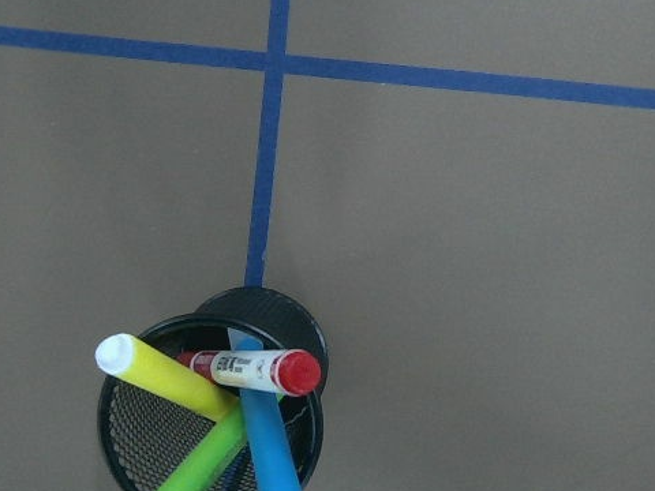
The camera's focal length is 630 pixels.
Question: Find the real distance, not the image one, between the point at [475, 30] and the point at [587, 82].
Answer: 6.3cm

Question: How far off is the point at [587, 82] from whoever took this picture?
Answer: I'd say 32.1cm.

Question: Where along the depth axis is the point at [212, 173], counting from the camera?
Answer: I'd estimate 33.8cm.

Question: Next, the distance between the point at [119, 233] and the point at [212, 173].
Answer: 6.1cm

Question: Please determine how far apart the point at [588, 48] and the point at [448, 229] are.
Answer: Somewhere around 11.6cm.

